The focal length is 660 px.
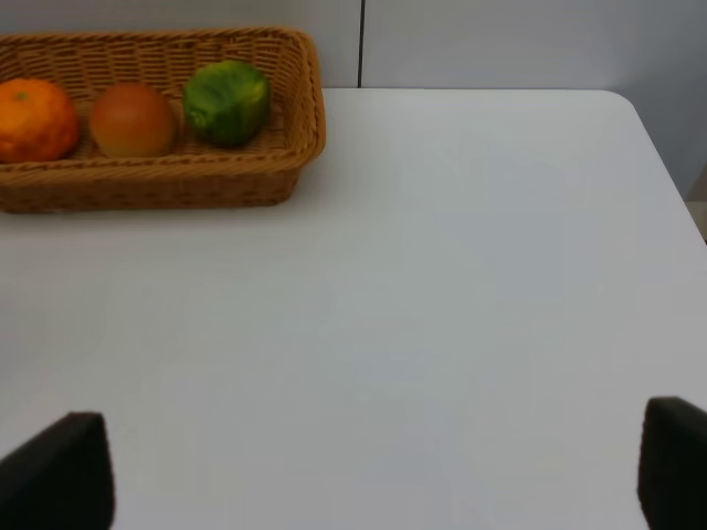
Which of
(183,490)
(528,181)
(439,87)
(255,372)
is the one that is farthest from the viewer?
(439,87)

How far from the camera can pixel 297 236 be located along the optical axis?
51.5 centimetres

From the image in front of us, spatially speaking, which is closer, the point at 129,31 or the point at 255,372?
the point at 255,372

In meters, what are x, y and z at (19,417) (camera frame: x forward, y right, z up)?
(0.405, -0.200, -0.089)

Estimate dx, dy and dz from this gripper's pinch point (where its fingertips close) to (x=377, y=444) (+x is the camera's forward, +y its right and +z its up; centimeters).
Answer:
(27.9, 1.1, -7.4)

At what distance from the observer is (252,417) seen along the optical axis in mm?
409

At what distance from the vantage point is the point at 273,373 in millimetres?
431

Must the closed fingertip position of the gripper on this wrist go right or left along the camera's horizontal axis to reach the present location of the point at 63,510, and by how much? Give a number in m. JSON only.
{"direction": "left", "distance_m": 0.048}

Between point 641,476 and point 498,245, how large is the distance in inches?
15.85

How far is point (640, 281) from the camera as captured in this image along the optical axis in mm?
492

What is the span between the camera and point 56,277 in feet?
1.574

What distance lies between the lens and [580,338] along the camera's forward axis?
0.455 metres

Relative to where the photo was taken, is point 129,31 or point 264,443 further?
point 129,31

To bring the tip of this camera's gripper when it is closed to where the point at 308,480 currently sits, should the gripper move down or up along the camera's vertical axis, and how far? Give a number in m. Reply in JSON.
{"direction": "down", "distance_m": 0.090}

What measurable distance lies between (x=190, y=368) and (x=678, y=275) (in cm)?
35.7

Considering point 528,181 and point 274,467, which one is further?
point 528,181

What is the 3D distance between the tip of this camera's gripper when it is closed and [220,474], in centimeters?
29.0

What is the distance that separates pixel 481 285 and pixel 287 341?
0.483 ft

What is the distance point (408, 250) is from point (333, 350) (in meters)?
0.109

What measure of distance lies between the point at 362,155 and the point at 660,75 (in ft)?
0.958

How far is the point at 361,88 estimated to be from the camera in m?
0.649

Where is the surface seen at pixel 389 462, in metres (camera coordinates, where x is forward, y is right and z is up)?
(0.392, 0.023, -0.113)

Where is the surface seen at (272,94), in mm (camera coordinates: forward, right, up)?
(592, -70, 156)

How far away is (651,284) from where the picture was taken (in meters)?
0.490

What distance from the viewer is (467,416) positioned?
1.356ft

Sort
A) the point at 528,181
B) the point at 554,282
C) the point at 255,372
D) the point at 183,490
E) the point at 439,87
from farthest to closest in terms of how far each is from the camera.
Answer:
the point at 439,87 → the point at 528,181 → the point at 554,282 → the point at 255,372 → the point at 183,490

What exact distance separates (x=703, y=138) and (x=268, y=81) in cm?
44.7
